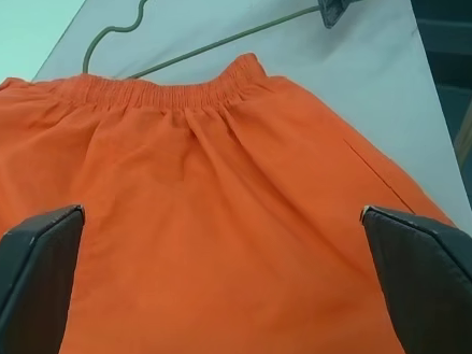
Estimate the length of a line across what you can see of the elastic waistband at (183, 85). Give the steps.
Real size ~ 17.2 cm
Opposite edges: (70, 99), (265, 75)
Size in pixels = sqrt((265 - 70)**2 + (99 - 75)**2) = 196 px
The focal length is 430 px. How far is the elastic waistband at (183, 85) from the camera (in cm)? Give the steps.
Depth = focal length * real size / size in pixels = 430 * 17.2 / 196 = 37.7 cm
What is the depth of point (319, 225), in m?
0.264
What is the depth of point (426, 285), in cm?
8.0
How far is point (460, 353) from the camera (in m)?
0.070
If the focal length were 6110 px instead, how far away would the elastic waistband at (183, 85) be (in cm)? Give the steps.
Depth = focal length * real size / size in pixels = 6110 * 17.2 / 196 = 536.2 cm
